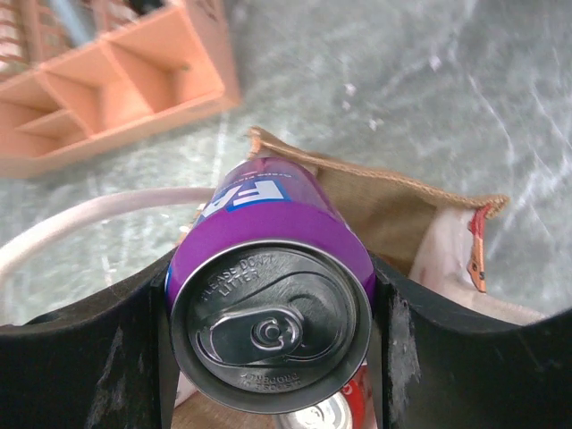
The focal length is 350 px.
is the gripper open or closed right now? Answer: it's closed around a can.
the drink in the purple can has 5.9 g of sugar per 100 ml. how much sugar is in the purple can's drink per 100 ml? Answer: it has 5.9 g of sugar per 100 ml.
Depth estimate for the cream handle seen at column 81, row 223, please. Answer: Roughly 0.145 m
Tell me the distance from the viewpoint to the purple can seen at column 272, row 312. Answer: Roughly 0.093 m
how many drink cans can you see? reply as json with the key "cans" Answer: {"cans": 2}
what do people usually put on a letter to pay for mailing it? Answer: a postage stamp
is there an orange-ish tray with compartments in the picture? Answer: yes, there is
